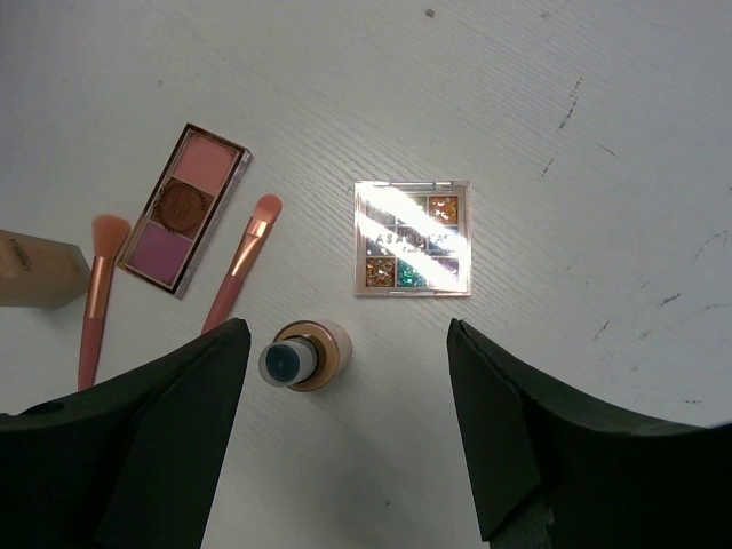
Input: To drag the tan bottle at pixel (44, 273) away from the palette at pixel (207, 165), should I pull it rightward in the picture?
Output: no
Input: If someone blew on the palette from the side facing away from the middle of the photo, which way would it drift in the image, right or left?
Output: right
Input: A scan reads the image's pixels row by row starting from the top. Which does it reach first, the tan bottle at pixel (44, 273) or the palette?
Output: the palette
Input: To move the tan bottle at pixel (44, 273) farther from the middle of the picture, which way would it have to go, left or right?
Output: left
